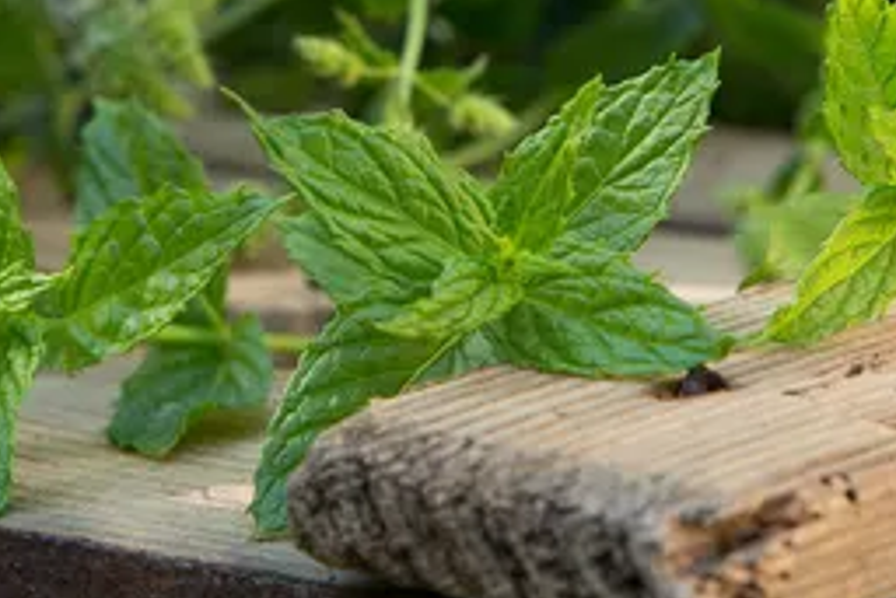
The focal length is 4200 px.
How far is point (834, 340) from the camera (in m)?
0.647
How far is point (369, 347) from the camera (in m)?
0.642
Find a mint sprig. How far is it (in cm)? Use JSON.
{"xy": [5, 309], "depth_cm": 64.9}
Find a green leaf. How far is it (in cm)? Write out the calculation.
Location: (372, 208)
Edge pixels: (253, 127), (474, 257)
Size in pixels = sqrt((474 - 253)^2 + (257 - 127)^2) = 256 px
True size: about 3.9 cm
Distance from the camera = focal length * true size / size in pixels = 4200 * 3.9 / 256 = 64.0 cm
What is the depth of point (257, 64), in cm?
93.3
